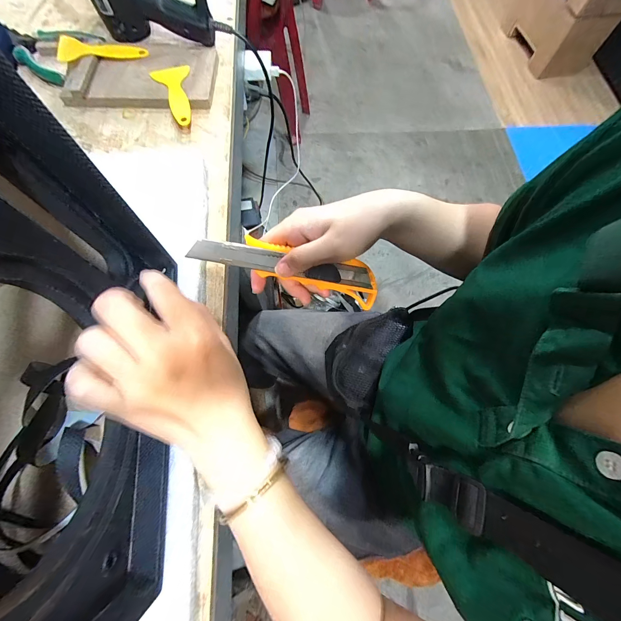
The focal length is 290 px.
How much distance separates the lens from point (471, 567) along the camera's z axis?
185 millimetres

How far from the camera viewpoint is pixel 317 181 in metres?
1.473

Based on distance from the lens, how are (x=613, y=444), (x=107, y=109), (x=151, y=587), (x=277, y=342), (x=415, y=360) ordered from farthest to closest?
(x=277, y=342) > (x=107, y=109) > (x=415, y=360) > (x=151, y=587) > (x=613, y=444)

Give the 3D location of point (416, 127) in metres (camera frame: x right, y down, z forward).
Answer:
(0.607, -1.046, 1.631)

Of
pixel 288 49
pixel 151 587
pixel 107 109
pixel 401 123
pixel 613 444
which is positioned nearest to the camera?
pixel 613 444

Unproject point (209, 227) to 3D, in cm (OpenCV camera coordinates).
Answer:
(-12.0, -9.9, 34.0)

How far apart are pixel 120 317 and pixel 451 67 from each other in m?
2.593

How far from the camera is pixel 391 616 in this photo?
0.211 m

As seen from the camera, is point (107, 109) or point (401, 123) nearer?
point (107, 109)

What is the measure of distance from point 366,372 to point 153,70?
53.9 centimetres

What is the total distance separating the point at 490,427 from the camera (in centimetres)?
19.4

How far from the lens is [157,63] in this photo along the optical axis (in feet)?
1.376

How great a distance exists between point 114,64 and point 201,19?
5.74 inches

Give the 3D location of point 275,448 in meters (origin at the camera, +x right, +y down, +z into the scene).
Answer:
(-0.025, 0.100, 0.206)

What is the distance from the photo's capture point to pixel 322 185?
4.853 ft

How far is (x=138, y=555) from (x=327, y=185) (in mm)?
1537

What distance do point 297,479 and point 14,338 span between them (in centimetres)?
41.1

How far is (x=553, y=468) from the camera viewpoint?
15.2 cm

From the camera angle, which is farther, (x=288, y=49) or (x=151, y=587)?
(x=288, y=49)

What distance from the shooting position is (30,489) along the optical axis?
204 millimetres

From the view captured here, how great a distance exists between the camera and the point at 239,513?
0.190 meters

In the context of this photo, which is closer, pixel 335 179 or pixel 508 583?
pixel 508 583

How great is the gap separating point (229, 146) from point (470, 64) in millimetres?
2425
